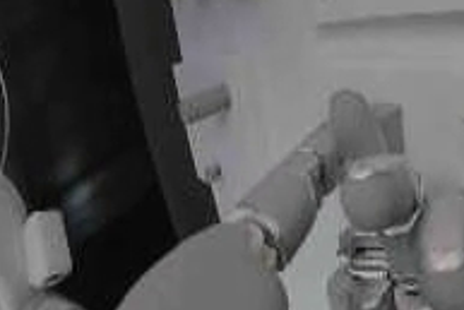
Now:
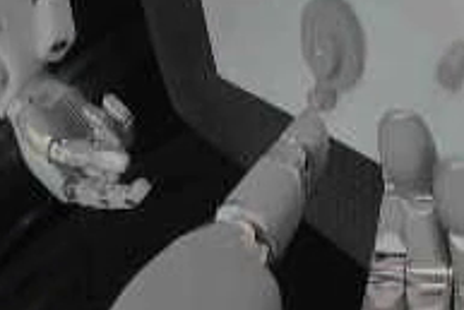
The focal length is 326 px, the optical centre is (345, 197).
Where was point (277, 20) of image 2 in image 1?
[301, 260]
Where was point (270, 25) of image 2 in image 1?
[292, 260]
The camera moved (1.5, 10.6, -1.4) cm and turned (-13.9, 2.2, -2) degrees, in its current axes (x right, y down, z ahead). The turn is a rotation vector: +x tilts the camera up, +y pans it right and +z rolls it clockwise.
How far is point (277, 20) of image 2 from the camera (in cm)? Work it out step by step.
In image 1: (301, 260)
Lens distortion: too large to triangulate
Depth ≈ 27.9 cm
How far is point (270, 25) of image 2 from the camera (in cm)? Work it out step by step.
In image 1: (292, 260)
Lens distortion: too large to triangulate
Depth ≈ 28.9 cm
